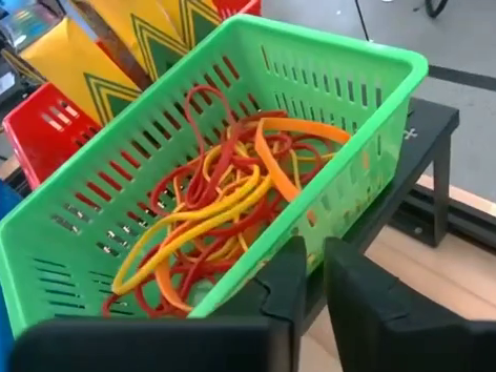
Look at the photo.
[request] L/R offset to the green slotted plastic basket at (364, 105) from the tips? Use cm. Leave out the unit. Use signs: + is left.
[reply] -2.1
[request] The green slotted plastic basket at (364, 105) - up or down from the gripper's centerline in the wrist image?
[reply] up
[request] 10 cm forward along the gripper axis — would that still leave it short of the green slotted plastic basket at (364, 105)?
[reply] no
